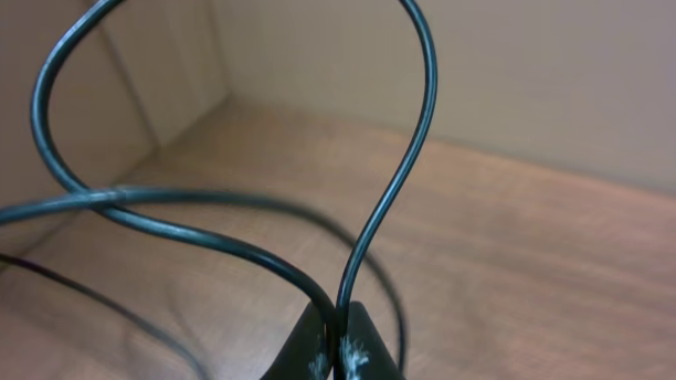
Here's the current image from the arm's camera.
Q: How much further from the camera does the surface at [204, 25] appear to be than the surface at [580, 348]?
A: 140 millimetres more distance.
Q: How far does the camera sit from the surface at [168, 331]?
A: Roughly 223 millimetres from the viewpoint.
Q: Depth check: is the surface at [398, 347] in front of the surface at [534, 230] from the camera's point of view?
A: yes
